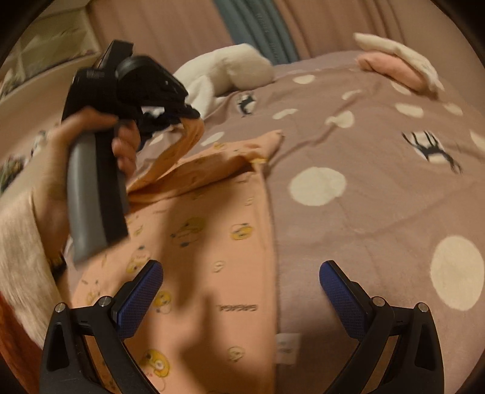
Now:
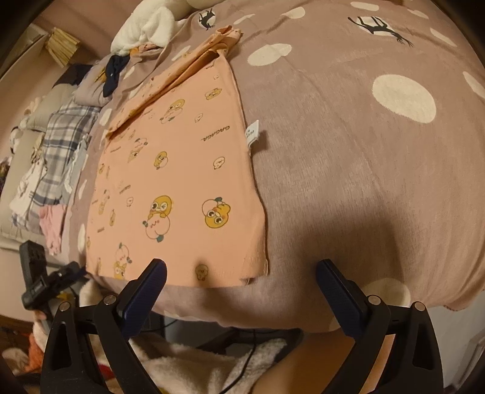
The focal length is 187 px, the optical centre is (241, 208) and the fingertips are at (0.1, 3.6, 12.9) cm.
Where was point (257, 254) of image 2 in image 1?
out of view
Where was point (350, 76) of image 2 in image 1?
[412, 246]
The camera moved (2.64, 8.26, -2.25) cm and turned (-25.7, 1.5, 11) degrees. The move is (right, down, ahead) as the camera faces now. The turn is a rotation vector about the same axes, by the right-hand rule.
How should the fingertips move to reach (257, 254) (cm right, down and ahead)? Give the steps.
Same point in image 1: out of view, so can't triangulate
Depth by eye: about 11.1 cm
Right of the camera = (x - centre x) * depth / focal length = (257 - 241) * 11.1 / 187 = 0.9 cm
Down from the camera = (y - centre y) * depth / focal length = (254 - 208) * 11.1 / 187 = 2.7 cm
Offset = (right, down, depth) - fingertips = (0.9, 2.7, 11.1) - (0.1, 3.6, 12.9) = (0.8, -0.9, -1.8) cm
Is that point where the fingertips would close? maybe
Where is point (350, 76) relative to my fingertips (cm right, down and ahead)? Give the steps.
Same point in image 1: (412, 246)
Lens distortion: too large to triangulate
Depth by eye: about 11.9 cm
Right of the camera: about 10.2 cm
Down from the camera: about -12.3 cm
Offset = (right, down, depth) - fingertips = (10.2, -12.3, 11.9) - (0.1, 3.6, 12.9) = (10.1, -15.9, -1.0) cm
Is that point where the fingertips would close? no
